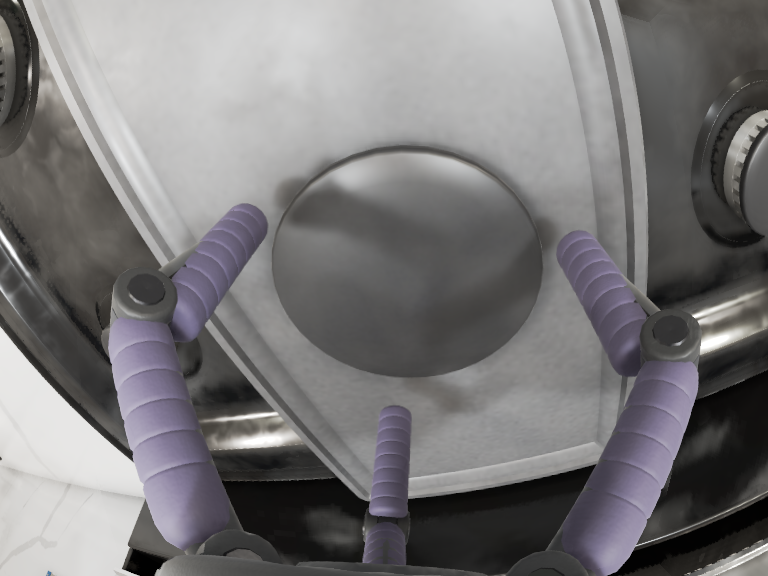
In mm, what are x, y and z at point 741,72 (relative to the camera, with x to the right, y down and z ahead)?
(188, -113, 122)

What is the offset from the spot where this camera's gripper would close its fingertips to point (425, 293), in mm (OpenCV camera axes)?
(7, -5, 8)

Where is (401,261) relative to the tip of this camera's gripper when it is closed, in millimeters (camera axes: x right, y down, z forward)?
(-2, -16, 1)

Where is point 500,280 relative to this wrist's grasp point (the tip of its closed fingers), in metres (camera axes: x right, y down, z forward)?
(0.033, -0.009, 0.003)

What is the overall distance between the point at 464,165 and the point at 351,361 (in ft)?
0.305

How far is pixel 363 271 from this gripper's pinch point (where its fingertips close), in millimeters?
20

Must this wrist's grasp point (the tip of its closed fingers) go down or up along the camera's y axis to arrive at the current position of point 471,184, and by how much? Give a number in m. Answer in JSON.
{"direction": "up", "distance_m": 0.038}

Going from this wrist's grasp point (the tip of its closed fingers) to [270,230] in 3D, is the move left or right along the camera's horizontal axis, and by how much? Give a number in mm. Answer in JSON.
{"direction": "left", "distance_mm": 49}

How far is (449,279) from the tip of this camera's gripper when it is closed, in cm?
1.8

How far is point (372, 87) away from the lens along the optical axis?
107mm

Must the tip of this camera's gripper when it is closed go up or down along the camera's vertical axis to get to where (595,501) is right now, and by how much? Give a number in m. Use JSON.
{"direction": "down", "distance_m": 0.028}

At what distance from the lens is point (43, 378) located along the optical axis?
0.977 feet

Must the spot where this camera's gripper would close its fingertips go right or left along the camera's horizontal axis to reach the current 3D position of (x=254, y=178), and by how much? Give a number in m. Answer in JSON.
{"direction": "left", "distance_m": 0.052}

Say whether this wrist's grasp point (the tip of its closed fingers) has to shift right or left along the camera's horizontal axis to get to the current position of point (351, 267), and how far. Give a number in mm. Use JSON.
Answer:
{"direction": "left", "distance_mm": 19}

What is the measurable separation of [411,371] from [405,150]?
3.65 inches

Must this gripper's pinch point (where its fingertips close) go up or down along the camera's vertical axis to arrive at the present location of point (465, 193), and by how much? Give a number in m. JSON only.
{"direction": "up", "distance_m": 0.035}

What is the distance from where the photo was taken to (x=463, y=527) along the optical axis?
0.767 ft

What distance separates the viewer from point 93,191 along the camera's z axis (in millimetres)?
194

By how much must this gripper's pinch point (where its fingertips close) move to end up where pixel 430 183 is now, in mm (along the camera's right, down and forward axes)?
(6, -38, -15)

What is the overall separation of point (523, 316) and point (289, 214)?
0.093 m
